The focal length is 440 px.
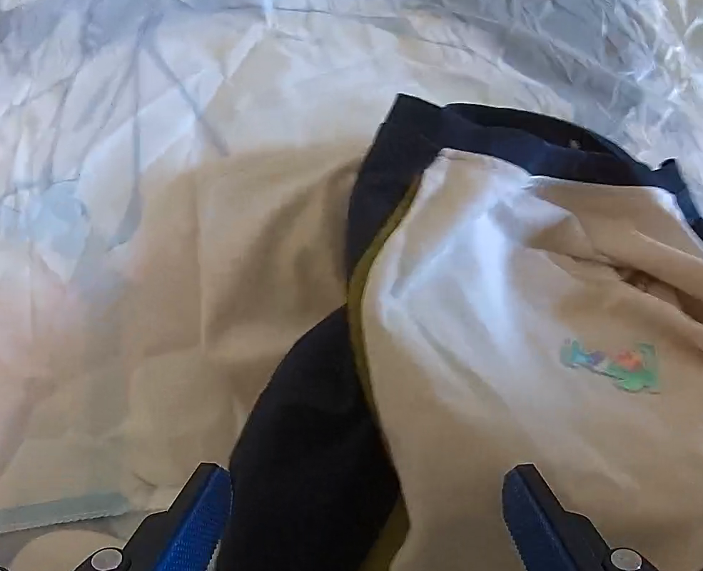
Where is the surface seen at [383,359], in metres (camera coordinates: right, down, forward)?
(0.010, 0.023, 0.133)

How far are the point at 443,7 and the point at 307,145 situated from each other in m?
0.20

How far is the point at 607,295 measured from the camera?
0.18 m

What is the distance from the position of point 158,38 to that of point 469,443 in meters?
0.35

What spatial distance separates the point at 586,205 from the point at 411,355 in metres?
0.14

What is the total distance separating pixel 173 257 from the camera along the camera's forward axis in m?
0.22

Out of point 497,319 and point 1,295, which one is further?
point 1,295

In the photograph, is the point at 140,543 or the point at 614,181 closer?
the point at 140,543

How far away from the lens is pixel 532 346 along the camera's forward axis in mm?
153

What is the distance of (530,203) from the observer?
19.3 centimetres

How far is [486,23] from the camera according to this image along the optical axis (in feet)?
1.05

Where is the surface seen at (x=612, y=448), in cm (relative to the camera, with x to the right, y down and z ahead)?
(8.8, 5.2, 12.1)

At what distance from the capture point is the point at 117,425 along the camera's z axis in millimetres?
181

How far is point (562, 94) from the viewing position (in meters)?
0.31

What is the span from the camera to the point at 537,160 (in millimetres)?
194

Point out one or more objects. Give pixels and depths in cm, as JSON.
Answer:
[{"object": "bed", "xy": [86, 165], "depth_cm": 24.0}, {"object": "heaped jacket", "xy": [515, 322], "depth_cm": 15.9}]

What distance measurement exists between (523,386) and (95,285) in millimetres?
214

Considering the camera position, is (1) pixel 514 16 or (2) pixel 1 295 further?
(1) pixel 514 16
